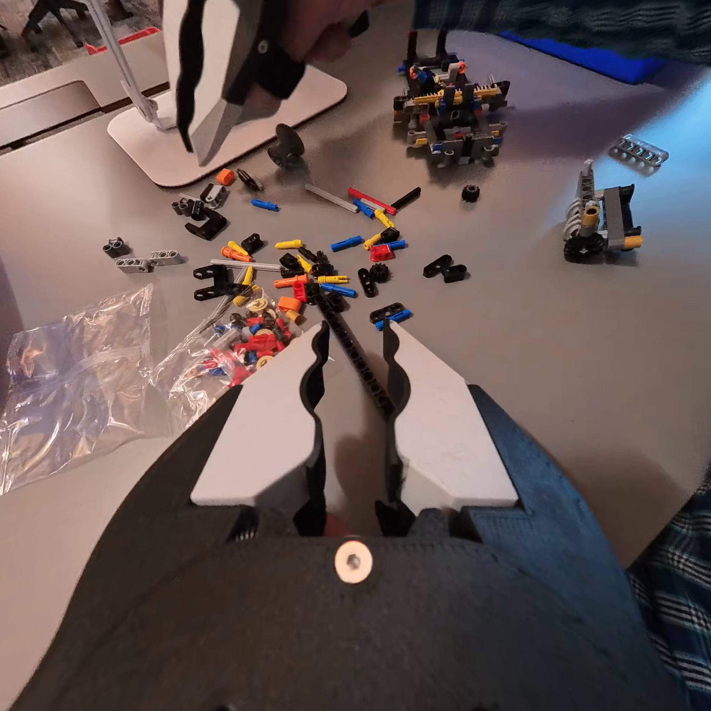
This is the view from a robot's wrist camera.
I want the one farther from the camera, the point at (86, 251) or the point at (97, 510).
the point at (86, 251)
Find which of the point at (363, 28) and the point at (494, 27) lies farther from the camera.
the point at (363, 28)
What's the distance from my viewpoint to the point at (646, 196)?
approx. 225 millimetres
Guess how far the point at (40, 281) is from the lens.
approx. 232 millimetres
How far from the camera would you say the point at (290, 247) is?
approx. 229 millimetres
